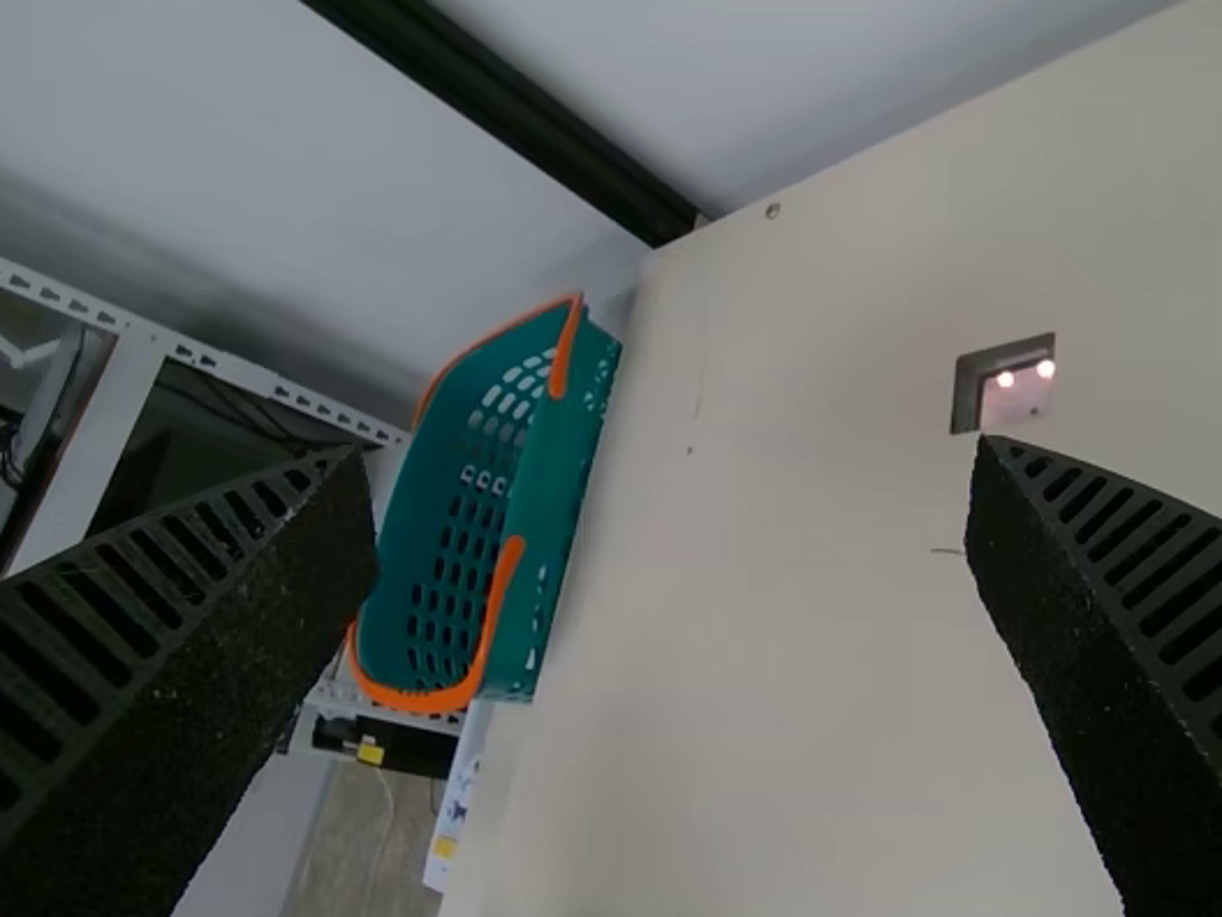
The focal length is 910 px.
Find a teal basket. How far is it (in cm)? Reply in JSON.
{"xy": [452, 628], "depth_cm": 92.5}
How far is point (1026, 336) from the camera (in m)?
0.501
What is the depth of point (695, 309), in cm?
75.6
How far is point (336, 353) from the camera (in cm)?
135.9
